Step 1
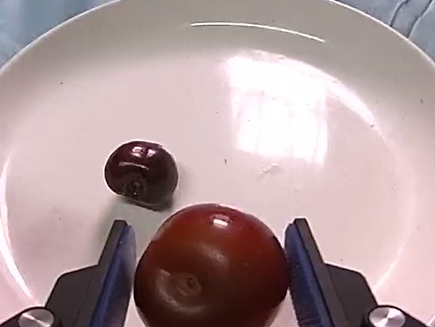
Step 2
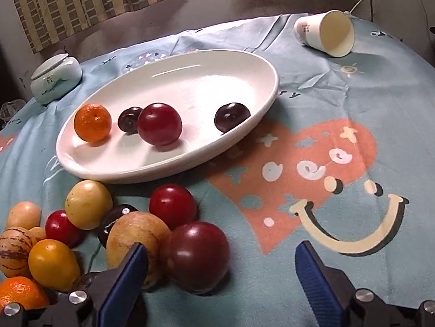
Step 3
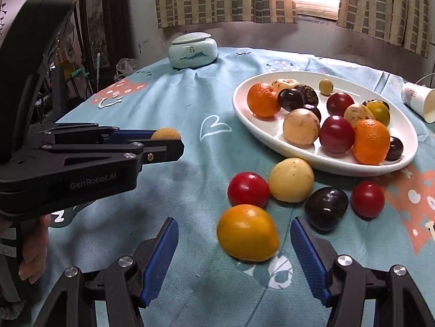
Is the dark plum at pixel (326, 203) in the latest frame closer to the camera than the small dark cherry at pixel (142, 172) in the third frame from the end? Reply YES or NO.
YES
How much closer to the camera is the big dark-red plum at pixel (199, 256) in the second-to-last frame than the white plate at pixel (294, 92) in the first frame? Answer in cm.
13.6 centimetres
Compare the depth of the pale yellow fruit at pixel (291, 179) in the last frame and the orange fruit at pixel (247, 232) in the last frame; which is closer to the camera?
the orange fruit
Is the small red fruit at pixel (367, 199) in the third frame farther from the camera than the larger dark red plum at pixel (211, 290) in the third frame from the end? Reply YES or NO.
YES
